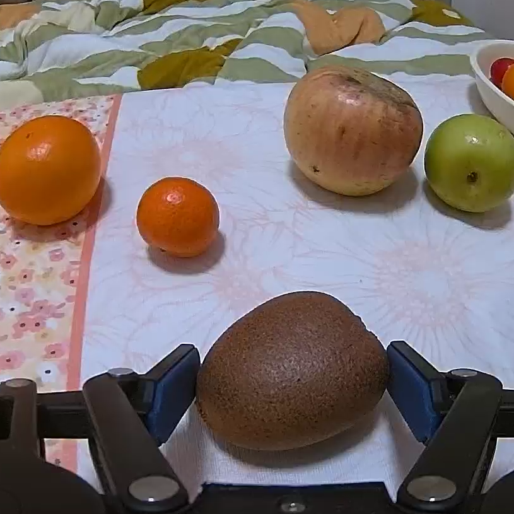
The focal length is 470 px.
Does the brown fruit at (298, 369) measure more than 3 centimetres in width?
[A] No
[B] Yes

B

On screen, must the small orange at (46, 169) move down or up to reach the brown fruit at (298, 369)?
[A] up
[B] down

B

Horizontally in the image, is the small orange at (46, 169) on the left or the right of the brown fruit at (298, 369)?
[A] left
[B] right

A

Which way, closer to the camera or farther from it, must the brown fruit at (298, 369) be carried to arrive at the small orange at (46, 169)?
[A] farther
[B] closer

A

